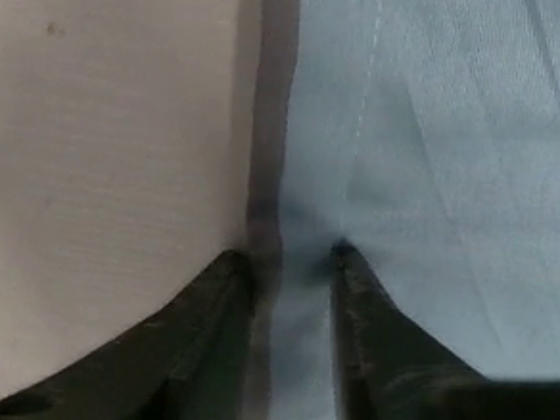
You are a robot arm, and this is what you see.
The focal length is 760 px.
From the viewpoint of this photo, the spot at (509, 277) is 16cm away.
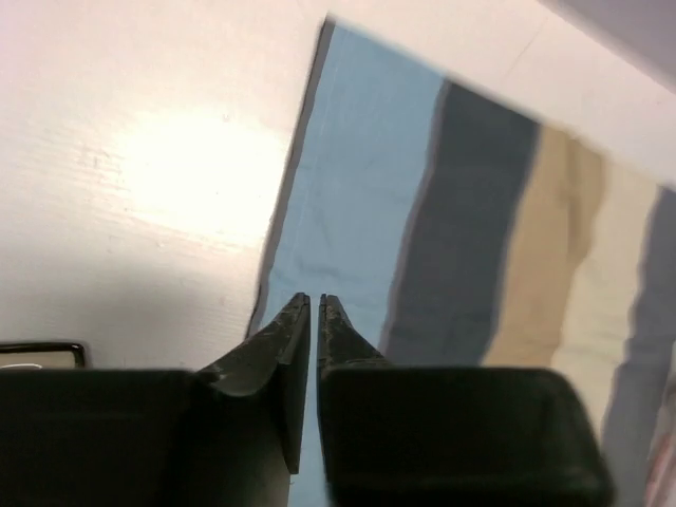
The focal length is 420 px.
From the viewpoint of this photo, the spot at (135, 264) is 28cm away.
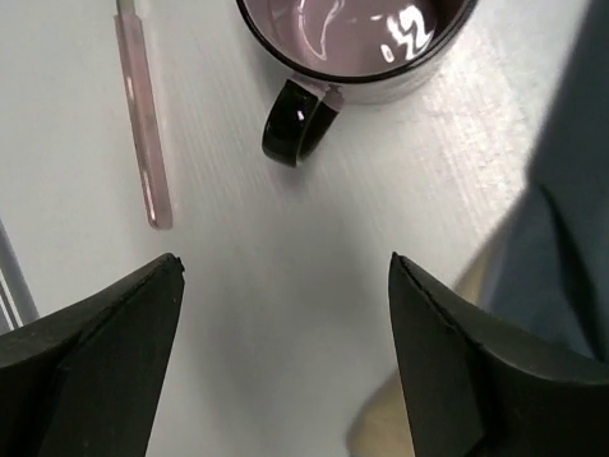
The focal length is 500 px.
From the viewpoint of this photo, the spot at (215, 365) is 28cm away.
